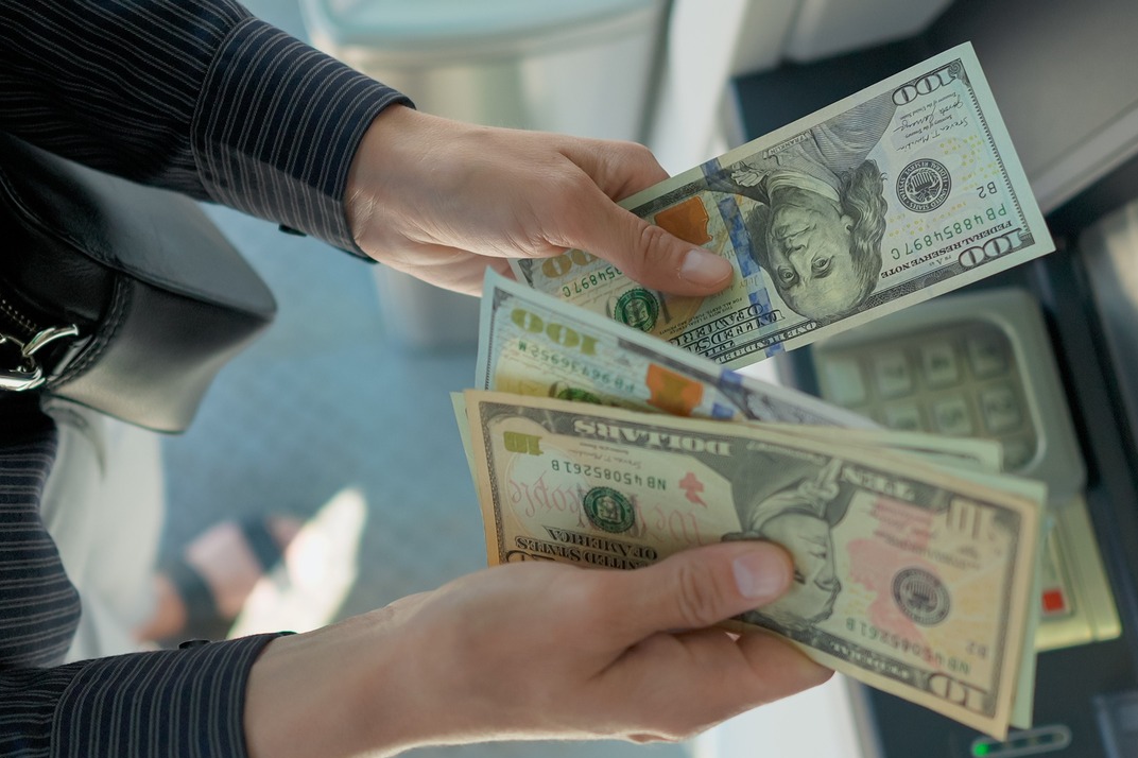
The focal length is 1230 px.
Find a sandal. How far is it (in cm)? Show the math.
Pixel: (204, 591)
Opposite edges: (162, 641), (285, 516)
Apparent span = sqrt((285 - 162)**2 + (641 - 516)**2) = 175 px
Actual span ~ 11.6 cm
Depth = focal length * actual span / apparent span = 1230 * 11.6 / 175 = 81.5 cm
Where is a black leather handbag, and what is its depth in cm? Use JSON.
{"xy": [70, 281], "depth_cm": 42.0}
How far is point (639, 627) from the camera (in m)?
0.336
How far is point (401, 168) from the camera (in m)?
0.430
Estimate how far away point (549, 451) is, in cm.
37.7
